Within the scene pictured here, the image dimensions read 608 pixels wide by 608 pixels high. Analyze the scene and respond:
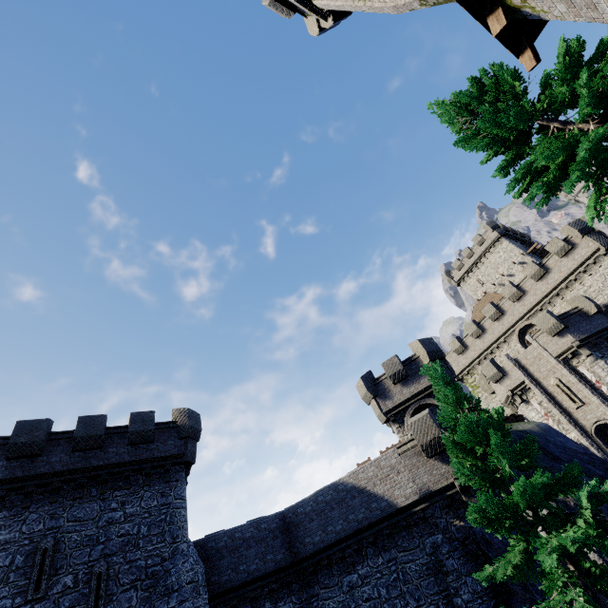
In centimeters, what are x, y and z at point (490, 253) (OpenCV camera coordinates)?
(2982, -812, 4856)

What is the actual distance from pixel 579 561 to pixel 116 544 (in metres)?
18.3

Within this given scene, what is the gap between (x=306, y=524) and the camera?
1773cm

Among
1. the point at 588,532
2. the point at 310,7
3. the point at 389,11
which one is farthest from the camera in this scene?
the point at 310,7

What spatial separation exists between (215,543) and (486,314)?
3438 cm

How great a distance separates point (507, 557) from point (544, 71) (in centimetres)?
1692

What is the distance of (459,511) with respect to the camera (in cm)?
1459

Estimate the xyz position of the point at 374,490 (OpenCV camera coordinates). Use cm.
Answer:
(385, 1016, 1655)

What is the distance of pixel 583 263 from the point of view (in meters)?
28.7

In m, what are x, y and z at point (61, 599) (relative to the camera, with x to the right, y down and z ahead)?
(-9.99, 12.18, 12.51)

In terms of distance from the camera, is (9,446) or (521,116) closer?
(521,116)

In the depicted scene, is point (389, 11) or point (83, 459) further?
point (83, 459)

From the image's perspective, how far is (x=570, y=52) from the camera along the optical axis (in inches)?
358

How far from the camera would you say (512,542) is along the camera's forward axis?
9742 millimetres

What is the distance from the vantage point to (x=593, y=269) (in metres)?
28.3

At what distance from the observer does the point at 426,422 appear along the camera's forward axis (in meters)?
16.1

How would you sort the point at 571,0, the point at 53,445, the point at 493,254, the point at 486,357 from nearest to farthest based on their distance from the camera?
the point at 571,0
the point at 53,445
the point at 486,357
the point at 493,254

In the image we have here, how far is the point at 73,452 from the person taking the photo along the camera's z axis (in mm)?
15930

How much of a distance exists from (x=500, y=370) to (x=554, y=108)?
26597 millimetres

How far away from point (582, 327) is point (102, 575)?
36343 millimetres

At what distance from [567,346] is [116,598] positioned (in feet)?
113

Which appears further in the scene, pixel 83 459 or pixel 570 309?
pixel 570 309

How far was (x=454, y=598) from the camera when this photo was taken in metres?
13.0
